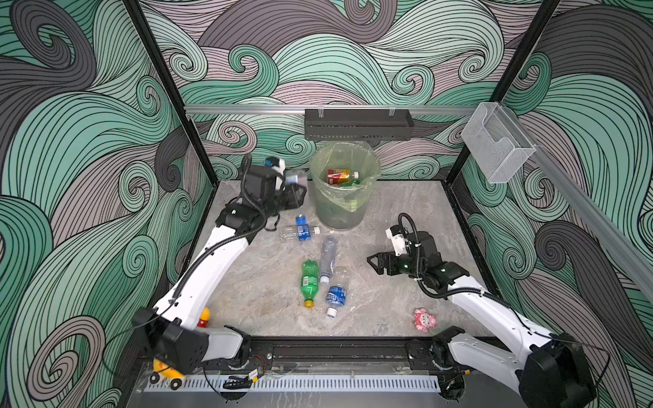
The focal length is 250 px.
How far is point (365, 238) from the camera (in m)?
1.025
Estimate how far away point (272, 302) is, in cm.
86.1
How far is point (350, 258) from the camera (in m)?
0.971
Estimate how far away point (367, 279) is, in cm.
91.1
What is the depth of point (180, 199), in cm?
99.0
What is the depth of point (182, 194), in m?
1.001
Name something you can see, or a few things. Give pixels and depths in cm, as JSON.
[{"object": "tall clear bottle white cap", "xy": [331, 247], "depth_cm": 98.3}]
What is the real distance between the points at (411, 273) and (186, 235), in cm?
88.3
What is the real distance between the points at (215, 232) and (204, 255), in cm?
5.2
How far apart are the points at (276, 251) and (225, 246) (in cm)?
53.8
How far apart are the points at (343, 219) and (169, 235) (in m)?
0.660
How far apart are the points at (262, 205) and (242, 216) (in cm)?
5.5
